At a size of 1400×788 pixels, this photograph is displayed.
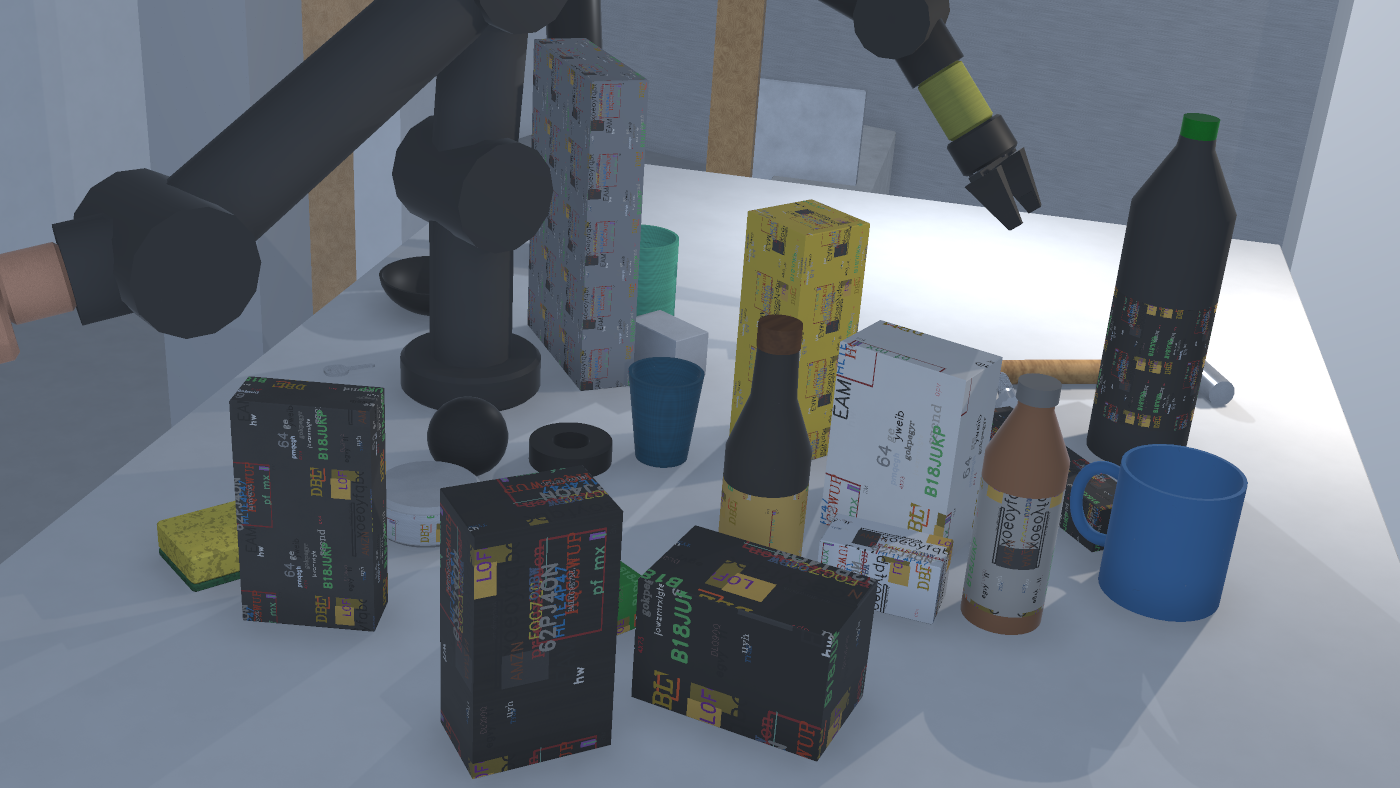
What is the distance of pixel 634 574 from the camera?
3.634 ft

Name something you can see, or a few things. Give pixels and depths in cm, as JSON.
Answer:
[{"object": "bottle", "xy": [769, 447], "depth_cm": 105.5}]

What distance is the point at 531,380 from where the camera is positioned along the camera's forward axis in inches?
56.77

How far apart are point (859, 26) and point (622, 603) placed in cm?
72.3

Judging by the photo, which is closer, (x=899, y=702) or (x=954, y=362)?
(x=899, y=702)

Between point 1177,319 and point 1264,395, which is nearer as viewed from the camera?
point 1177,319

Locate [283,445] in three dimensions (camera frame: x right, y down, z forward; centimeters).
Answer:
(-27.4, 3.4, 103.4)

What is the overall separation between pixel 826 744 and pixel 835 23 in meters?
3.82

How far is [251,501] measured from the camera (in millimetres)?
1053

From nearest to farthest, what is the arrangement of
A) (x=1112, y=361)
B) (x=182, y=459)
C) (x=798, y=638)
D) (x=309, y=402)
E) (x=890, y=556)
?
(x=798, y=638)
(x=309, y=402)
(x=890, y=556)
(x=182, y=459)
(x=1112, y=361)

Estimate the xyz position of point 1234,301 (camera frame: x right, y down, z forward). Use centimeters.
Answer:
(62.2, -10.8, 182.9)

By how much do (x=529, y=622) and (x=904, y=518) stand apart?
0.40 metres

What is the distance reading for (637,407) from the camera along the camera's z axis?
1.33 meters

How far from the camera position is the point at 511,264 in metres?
1.42

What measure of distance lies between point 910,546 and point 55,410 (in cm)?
240.0

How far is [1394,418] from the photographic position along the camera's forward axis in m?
2.74

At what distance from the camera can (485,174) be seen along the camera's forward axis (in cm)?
133.2

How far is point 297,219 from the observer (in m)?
2.87
